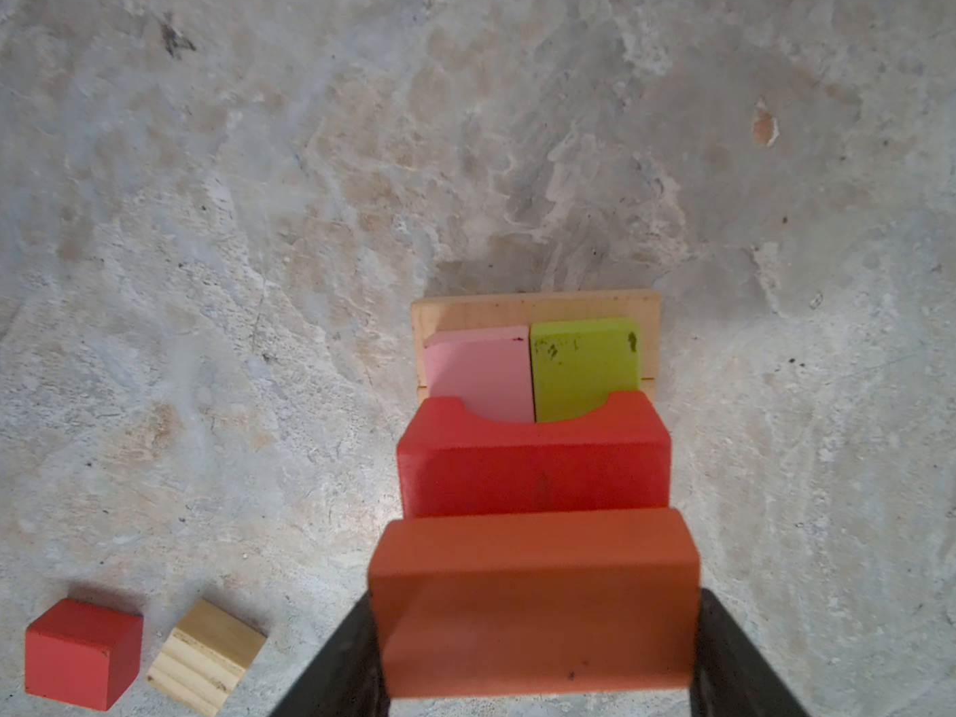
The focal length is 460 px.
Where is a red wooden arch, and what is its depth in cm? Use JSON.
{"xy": [533, 466], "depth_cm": 10.0}
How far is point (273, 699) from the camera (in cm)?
19.3
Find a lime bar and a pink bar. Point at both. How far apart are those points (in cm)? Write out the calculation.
Lime bar: at (583, 360), depth ≈ 12.5 cm
Pink bar: at (477, 371), depth ≈ 12.6 cm
Offset in the image plane ≈ 2.9 cm
Depth offset = 12.6 − 12.5 = 0.1 cm
Total distance = √(offset in the image plane² + depth offset²) = √(2.9² + 0.1²) = 2.9 cm
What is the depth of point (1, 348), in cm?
15.6
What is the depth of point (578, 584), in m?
0.08
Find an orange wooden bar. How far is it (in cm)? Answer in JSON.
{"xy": [533, 572], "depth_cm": 8.0}
